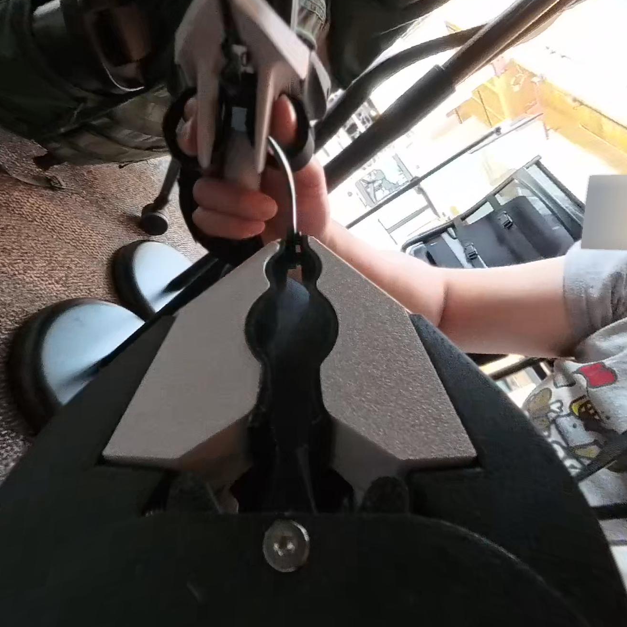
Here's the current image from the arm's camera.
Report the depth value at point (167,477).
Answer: 6.4 cm
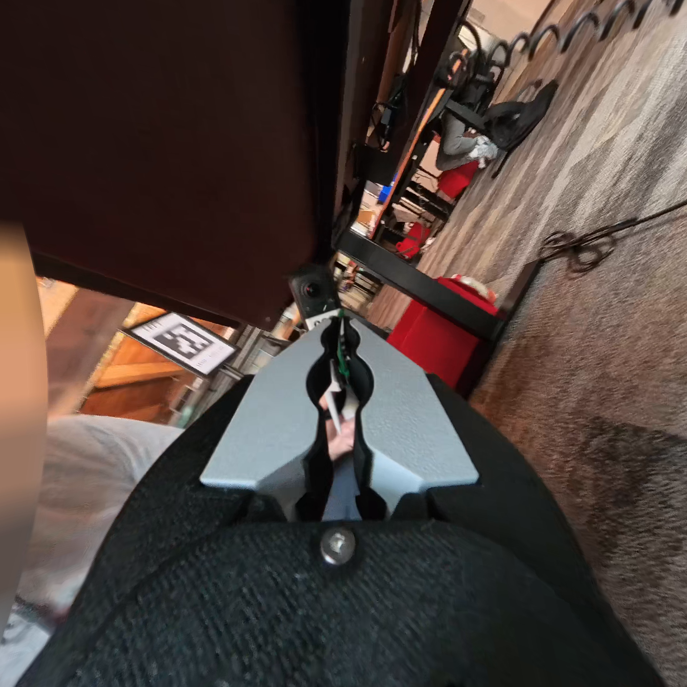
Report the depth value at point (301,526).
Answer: 5.3 cm
